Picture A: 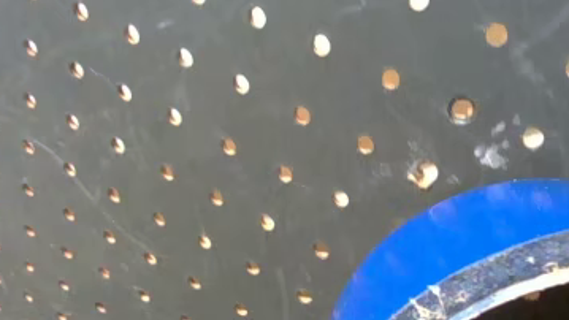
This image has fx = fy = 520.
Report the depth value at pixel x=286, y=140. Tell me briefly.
Maybe 0.146 m.
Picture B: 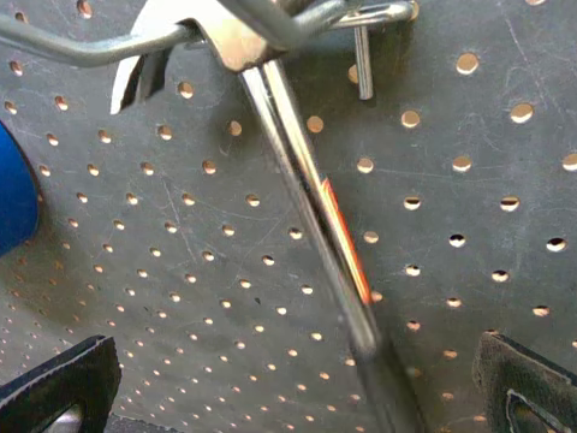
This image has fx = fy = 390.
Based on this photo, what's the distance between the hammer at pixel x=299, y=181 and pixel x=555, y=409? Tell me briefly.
Roughly 0.080 m.
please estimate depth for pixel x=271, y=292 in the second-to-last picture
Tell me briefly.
0.167 m.
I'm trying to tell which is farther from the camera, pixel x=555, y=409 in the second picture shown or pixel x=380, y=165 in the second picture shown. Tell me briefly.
It's pixel x=380, y=165 in the second picture shown.
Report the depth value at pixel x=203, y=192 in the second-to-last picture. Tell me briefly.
It's 0.165 m away.
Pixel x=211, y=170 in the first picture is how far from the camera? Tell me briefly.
0.160 m or so.
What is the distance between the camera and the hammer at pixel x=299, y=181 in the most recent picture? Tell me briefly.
It's about 0.117 m away.
